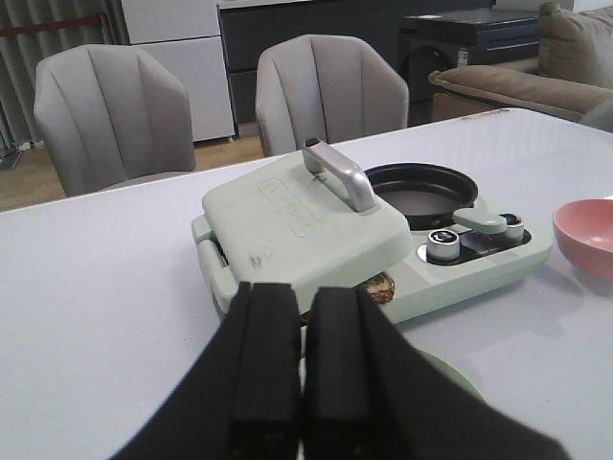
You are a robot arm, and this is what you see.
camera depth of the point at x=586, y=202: 58.4 centimetres
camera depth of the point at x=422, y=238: 53.2 centimetres
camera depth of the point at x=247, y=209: 52.8 centimetres
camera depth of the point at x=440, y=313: 50.5 centimetres
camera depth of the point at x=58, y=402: 43.6 centimetres
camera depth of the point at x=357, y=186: 44.7 centimetres
